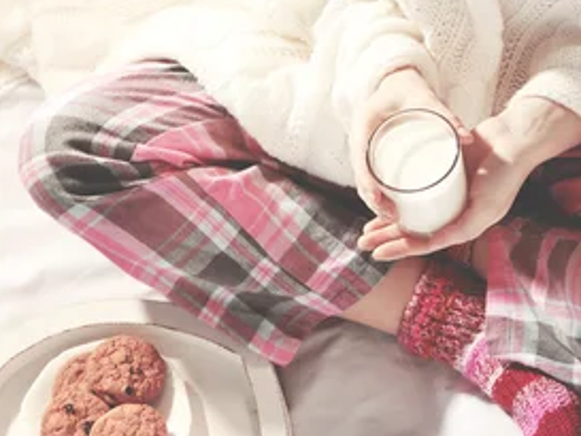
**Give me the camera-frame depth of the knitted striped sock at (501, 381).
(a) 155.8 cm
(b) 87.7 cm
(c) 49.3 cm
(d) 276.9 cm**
a

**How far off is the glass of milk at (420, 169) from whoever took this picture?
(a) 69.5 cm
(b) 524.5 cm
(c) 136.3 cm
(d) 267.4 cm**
c

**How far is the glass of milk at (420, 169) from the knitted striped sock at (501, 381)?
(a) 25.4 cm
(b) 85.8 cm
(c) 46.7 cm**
a

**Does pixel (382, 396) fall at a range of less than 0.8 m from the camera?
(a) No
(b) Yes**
a

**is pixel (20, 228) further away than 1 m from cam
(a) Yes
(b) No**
a

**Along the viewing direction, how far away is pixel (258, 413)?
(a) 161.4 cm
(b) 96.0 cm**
a

